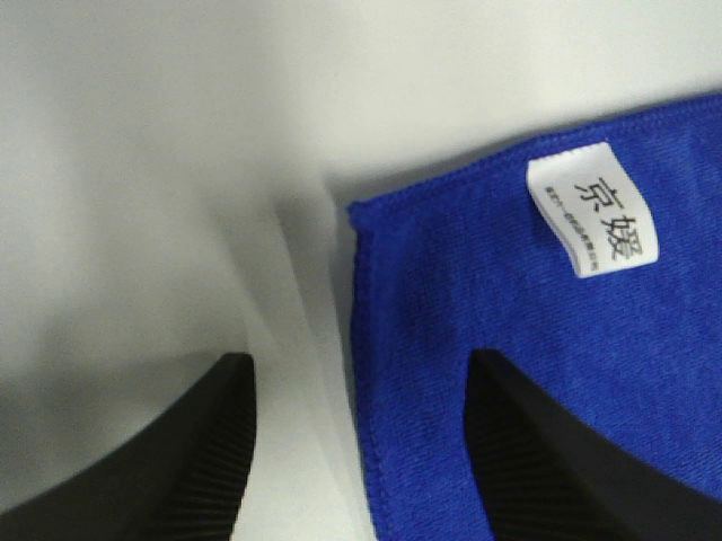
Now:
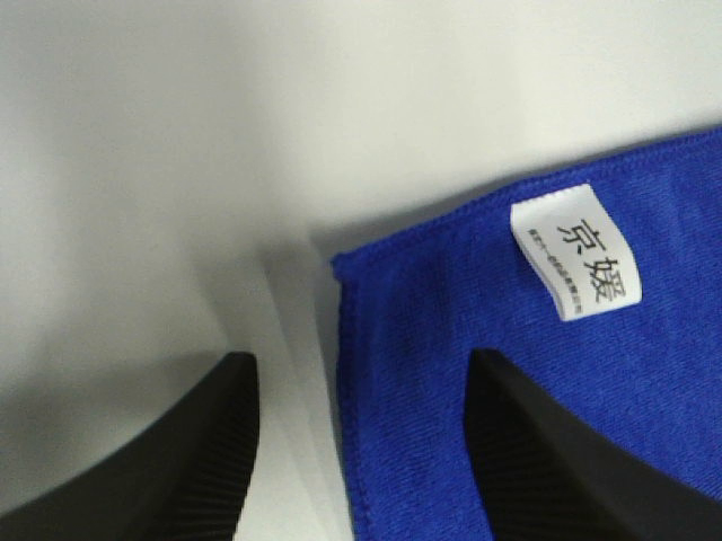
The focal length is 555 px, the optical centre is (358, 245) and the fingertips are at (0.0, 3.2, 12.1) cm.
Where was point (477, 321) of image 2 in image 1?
[491, 279]
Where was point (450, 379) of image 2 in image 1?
[463, 336]
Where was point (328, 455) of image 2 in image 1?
[340, 406]
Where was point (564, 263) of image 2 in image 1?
[581, 220]
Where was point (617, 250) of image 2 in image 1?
[635, 209]
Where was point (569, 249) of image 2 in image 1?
[586, 207]
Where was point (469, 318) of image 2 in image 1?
[483, 275]
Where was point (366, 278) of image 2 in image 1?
[381, 230]
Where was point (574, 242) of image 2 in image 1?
[591, 200]
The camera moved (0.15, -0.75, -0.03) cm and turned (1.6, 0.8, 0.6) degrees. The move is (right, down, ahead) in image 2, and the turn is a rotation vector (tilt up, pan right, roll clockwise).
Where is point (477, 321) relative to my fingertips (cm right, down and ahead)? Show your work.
Match in image 1: (491, 279)
Lens distortion: small
Corrected for the turn = (491, 279) rotated by (-1.6, -0.8, -0.6) degrees = (484, 293)
Disparity in y = 293 - 321 = -28 px
Pixels from centre = 293 - 245 = 48 px
Depth = (focal length · move down - pixels from centre · move ahead) / disparity = (555 · (-0.75) - 48 · (-0.03)) / (-28) = (-416.25 - (-1.44)) / (-28) = -414.81 / (-28) = 14.8 cm
Right of the camera = (x - centre x) · depth / focal length = (477 - 358) · 14.8 / 555 = 3.2 cm
Down from the camera = (y - centre y) · depth / focal length = (321 - 245) · 14.8 / 555 = 2.0 cm
Offset = (right, down, depth) - fingertips = (3.2, 2.0, 14.8) - (0.0, 3.2, 12.1) = (3.2, -1.2, 2.7) cm
Between the fingers? no
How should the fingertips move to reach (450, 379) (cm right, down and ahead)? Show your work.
Match in image 1: (463, 336)
Lens distortion: small
Corrected for the turn = (463, 336) rotated by (-1.6, -0.8, -0.6) degrees = (457, 351)
Disparity in y = 351 - 379 = -28 px
Pixels from centre = 351 - 245 = 106 px
Depth = (focal length · move down - pixels from centre · move ahead) / disparity = (555 · (-0.75) - 106 · (-0.03)) / (-28) = (-416.25 - (-3.18)) / (-28) = -413.07 / (-28) = 14.8 cm
Right of the camera = (x - centre x) · depth / focal length = (450 - 358) · 14.8 / 555 = 2.5 cm
Down from the camera = (y - centre y) · depth / focal length = (379 - 245) · 14.8 / 555 = 3.6 cm
Offset = (right, down, depth) - fingertips = (2.5, 3.6, 14.8) - (0.0, 3.2, 12.1) = (2.5, 0.4, 2.7) cm
Between the fingers? no
